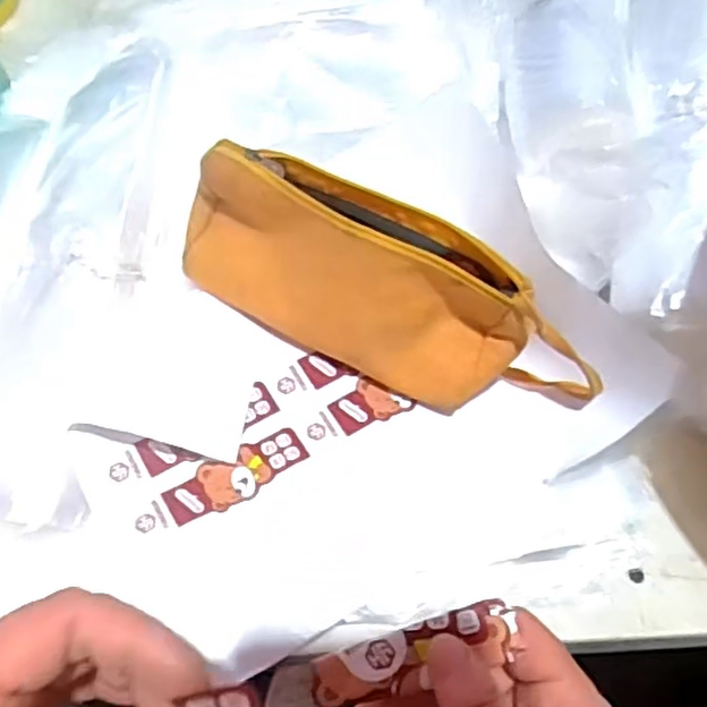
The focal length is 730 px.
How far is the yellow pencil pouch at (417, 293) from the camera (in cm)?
43.6
